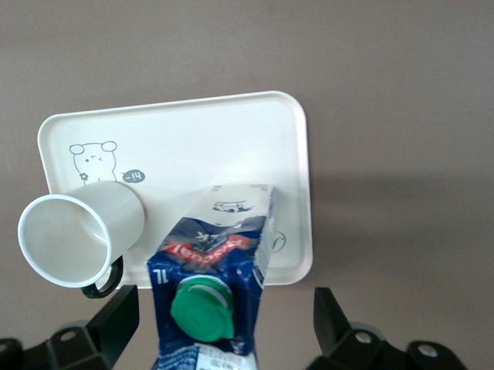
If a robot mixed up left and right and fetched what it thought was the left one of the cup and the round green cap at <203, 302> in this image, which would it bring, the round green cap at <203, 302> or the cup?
the round green cap
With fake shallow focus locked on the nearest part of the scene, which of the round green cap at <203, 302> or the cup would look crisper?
the round green cap
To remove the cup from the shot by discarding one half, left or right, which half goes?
left
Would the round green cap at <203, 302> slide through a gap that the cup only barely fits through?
yes
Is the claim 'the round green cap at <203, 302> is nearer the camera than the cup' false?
no
